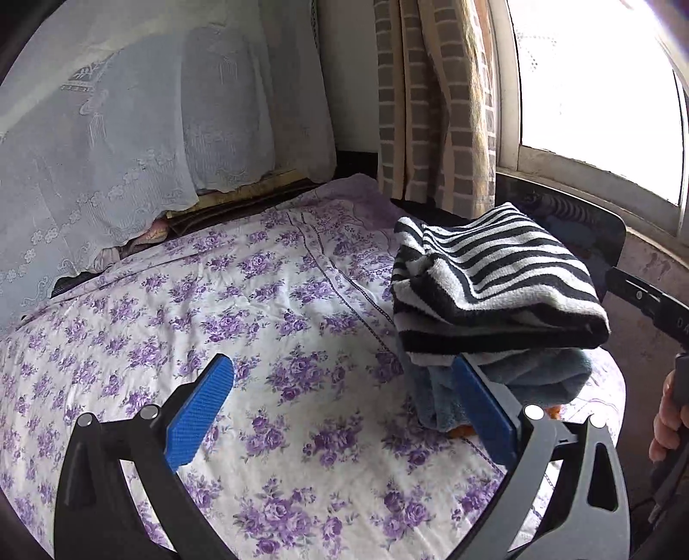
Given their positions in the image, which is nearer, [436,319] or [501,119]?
[436,319]

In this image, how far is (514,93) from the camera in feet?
1.39

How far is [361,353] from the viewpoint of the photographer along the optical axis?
315mm

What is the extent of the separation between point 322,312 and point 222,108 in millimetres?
585

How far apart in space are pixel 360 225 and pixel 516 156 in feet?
1.48

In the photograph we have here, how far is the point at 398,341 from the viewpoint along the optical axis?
31.8 cm

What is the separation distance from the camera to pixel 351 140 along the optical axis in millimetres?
756

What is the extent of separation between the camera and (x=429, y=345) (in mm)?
180

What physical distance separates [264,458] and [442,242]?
11.97 inches

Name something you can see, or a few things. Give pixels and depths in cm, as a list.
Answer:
- floral bedspread [259,302]: 42.0 cm

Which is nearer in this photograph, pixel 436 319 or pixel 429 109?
pixel 436 319

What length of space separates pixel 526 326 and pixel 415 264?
98 mm

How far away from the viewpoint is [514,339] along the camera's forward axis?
0.16m

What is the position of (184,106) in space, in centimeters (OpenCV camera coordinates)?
(-39.0, -44.0, 46.2)

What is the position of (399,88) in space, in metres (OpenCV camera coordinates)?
(0.116, -0.394, 0.422)

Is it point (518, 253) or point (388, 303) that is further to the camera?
point (388, 303)

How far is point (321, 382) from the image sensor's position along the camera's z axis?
284mm

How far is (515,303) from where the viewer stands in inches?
6.01
